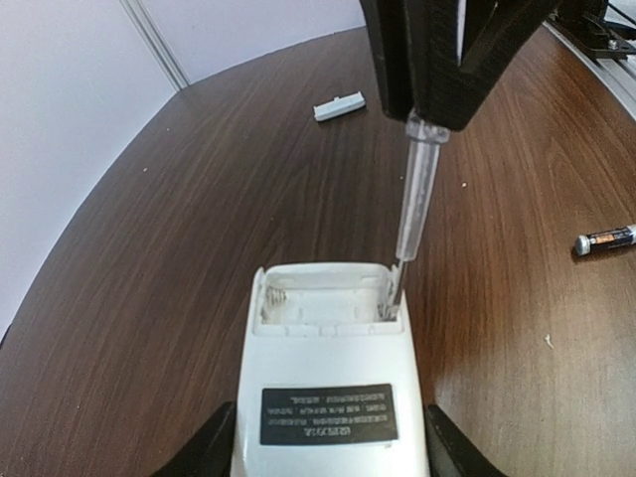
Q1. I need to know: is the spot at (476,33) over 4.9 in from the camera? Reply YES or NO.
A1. NO

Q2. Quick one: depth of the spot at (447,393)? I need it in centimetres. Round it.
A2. 13 cm

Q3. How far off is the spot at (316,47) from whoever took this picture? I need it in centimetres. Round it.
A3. 48 cm

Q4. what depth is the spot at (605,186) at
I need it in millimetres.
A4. 152 mm

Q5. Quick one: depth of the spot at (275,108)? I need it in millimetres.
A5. 359 mm

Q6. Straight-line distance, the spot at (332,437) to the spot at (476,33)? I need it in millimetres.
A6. 113 mm

